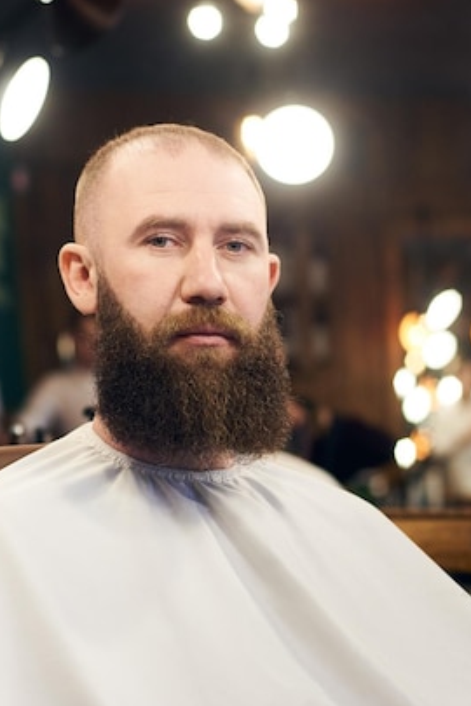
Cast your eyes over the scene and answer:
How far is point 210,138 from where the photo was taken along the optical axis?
5.48 feet

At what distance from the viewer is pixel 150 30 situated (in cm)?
712

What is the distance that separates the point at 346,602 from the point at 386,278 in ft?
21.7

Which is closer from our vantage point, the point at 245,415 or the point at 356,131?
the point at 245,415

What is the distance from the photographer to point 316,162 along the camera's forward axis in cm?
333

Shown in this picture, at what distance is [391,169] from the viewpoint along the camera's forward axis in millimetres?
8170

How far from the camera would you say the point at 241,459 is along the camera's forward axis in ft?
5.54

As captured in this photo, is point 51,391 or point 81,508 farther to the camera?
point 51,391

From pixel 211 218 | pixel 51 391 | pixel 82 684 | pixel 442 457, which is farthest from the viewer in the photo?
pixel 442 457

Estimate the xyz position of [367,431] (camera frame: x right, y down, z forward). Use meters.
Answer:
(0.46, 0.28, 4.46)

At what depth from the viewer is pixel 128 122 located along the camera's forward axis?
25.7ft

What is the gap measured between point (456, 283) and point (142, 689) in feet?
27.3

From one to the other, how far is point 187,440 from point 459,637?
0.43 meters

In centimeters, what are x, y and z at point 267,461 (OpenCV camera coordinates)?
(5, 16, 181)

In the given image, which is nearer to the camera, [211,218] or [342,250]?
[211,218]

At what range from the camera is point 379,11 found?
6.89m

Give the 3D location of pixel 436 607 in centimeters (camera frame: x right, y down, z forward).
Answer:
(26, 33, 163)

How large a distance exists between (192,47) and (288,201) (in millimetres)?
1210

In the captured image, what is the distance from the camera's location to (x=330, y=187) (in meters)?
8.14

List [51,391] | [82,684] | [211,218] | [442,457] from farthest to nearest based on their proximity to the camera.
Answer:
[442,457] > [51,391] > [211,218] > [82,684]

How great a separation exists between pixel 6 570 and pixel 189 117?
6.61 m

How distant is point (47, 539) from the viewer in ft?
4.74

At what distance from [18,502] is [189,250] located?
38 centimetres
